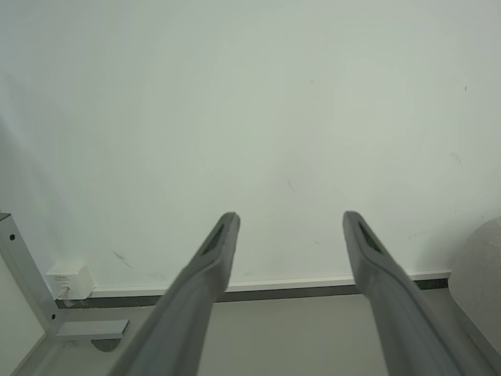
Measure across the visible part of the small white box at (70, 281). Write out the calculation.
Real span ≈ 11.3 cm
Endpoints: (62, 261), (78, 299)
Span in pixels = sqrt((78 - 62)^2 + (299 - 261)^2) = 41 px
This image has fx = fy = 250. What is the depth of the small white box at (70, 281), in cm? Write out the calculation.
Depth = focal length * real span / span in pixels = 250 * 11.3 / 41 = 68.9 cm
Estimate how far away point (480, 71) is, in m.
0.56
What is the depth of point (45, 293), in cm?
56.0
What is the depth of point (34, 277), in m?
0.54
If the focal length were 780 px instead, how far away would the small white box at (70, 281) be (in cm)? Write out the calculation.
Depth = focal length * real span / span in pixels = 780 * 11.3 / 41 = 215.0 cm
